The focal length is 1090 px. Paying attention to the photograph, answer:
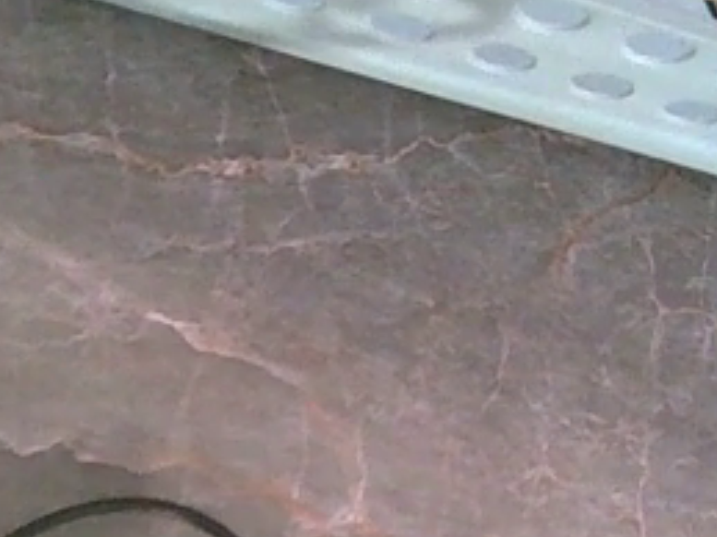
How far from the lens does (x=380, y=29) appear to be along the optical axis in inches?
5.83

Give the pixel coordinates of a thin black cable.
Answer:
(197,516)

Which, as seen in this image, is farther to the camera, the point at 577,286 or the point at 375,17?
the point at 577,286

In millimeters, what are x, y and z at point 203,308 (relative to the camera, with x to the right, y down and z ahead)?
(-22, 6, 156)

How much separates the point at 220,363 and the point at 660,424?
0.233 feet

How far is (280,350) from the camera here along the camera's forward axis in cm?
15.8

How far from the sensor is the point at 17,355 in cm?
14.8

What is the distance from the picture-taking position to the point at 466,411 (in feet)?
0.537

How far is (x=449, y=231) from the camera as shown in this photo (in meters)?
0.169

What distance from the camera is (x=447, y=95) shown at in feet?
0.542

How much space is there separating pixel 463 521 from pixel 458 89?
6.3cm

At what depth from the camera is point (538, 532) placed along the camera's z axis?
6.40 inches

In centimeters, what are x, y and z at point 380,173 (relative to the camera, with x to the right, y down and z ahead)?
(0.3, -1.4, 16.8)

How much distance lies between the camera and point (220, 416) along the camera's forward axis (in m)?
0.153

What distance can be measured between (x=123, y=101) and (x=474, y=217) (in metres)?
0.055

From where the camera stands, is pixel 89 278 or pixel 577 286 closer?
pixel 89 278

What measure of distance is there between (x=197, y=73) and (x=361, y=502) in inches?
2.63
